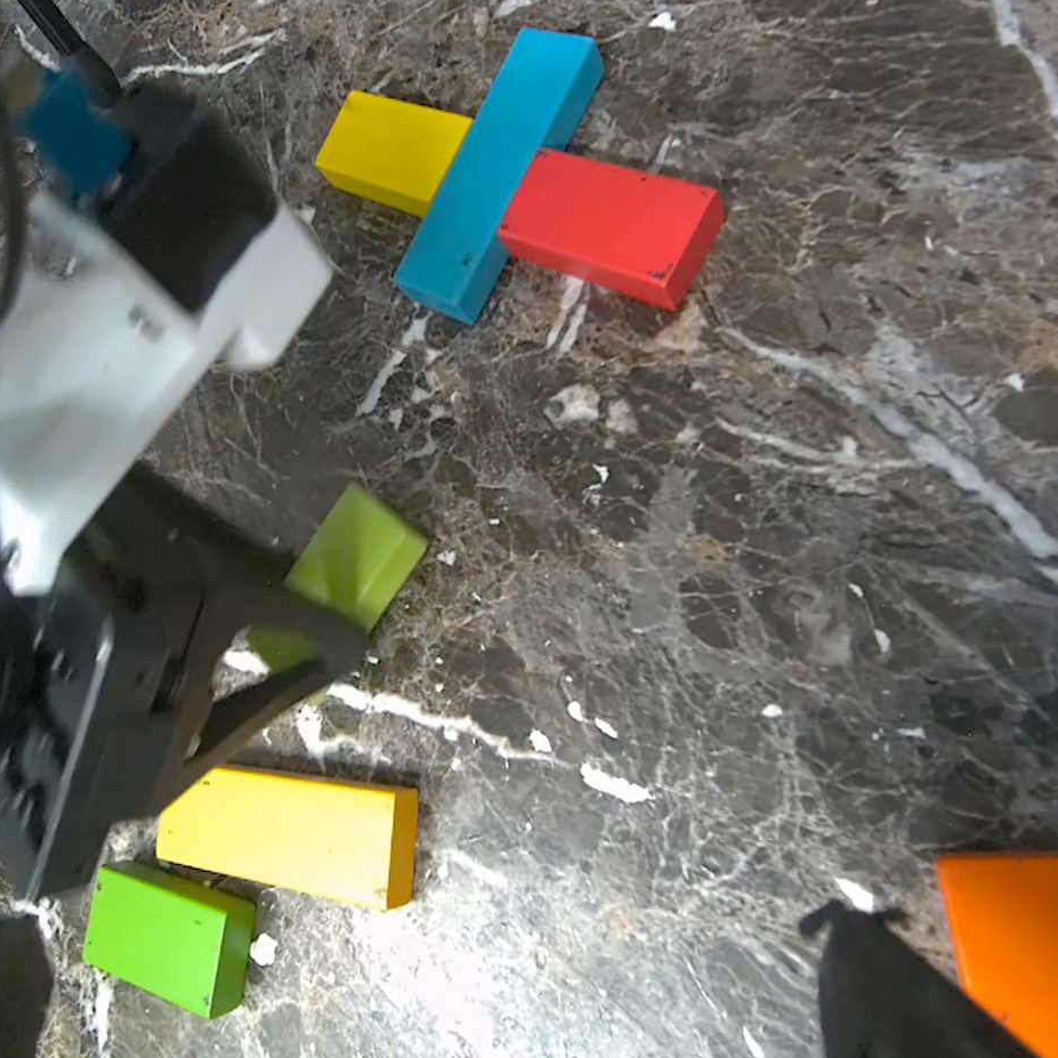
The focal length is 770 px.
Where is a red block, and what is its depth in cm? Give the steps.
Pixel: (613, 225)
Opposite edges: (519, 190), (706, 255)
Apparent size = √((706 − 519)² + (255 − 190)²) = 198 px
Actual size ≈ 6.1 cm
Distance = focal length × actual size ÷ apparent size = 770 × 6.1 ÷ 198 = 23.7 cm
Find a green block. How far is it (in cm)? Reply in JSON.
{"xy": [171, 929], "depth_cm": 24.6}
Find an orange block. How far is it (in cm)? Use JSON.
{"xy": [1055, 976], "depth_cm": 14.5}
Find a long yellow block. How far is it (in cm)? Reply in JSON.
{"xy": [324, 838], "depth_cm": 22.6}
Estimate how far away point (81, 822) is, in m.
0.156
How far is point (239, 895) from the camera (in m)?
0.255
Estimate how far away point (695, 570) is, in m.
0.207
